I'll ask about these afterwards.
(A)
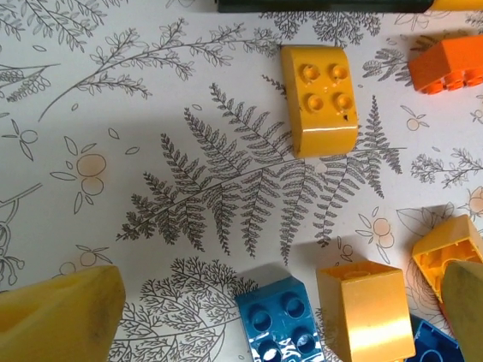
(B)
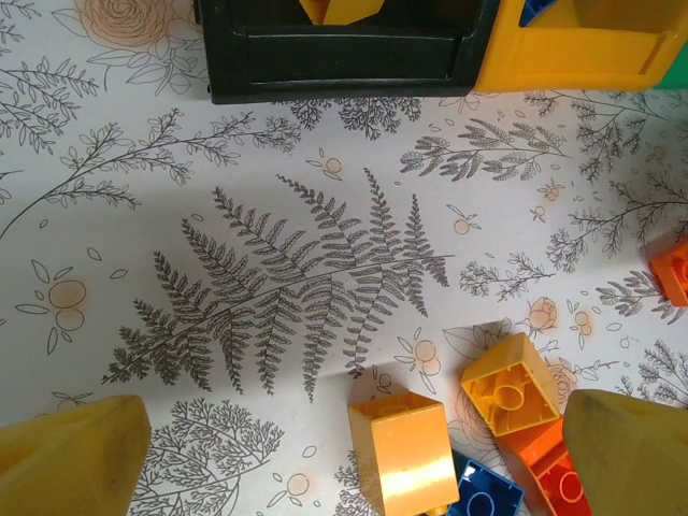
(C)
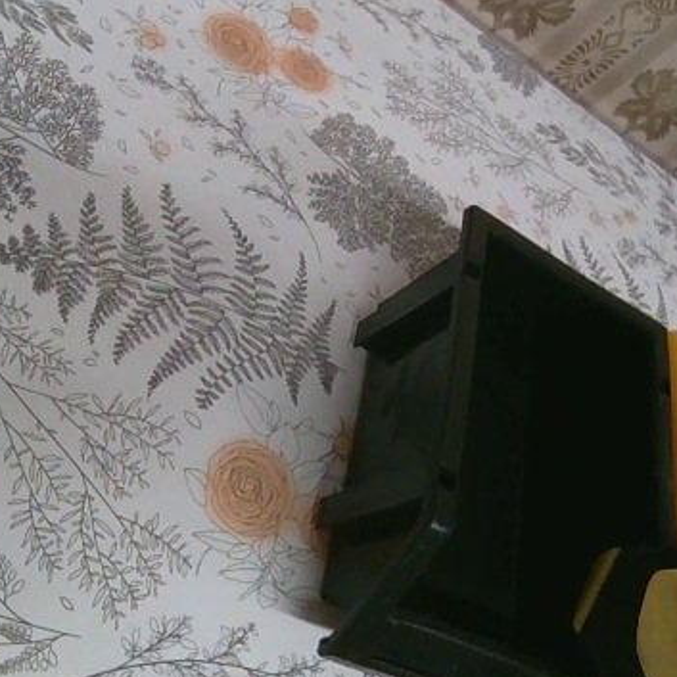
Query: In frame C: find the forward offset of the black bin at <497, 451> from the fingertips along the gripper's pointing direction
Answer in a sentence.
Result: Ignoring sideways offset, the black bin at <497, 451> is ahead of the fingertips along the gripper's pointing direction by 23.8 cm.
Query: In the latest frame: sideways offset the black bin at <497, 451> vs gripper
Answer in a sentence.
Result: To be in line with the black bin at <497, 451>, the fingertips should slide 11.8 cm to the right.
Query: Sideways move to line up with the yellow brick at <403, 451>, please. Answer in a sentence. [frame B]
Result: The side-to-side move that centers the gripper on the yellow brick at <403, 451> is 1.9 cm to the right.
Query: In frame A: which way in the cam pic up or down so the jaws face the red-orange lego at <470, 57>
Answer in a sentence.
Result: From the wrist cam's viewpoint, getting the tool on the red-orange lego at <470, 57> means going up.
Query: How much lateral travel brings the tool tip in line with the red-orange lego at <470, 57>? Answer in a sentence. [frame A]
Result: Measured sideways from the fingers, the position of the red-orange lego at <470, 57> is 10.7 cm to the right.
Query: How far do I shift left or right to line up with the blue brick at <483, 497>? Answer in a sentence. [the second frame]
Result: The off-center distance of the blue brick at <483, 497> from the gripper centerline is 5.7 cm to the right.
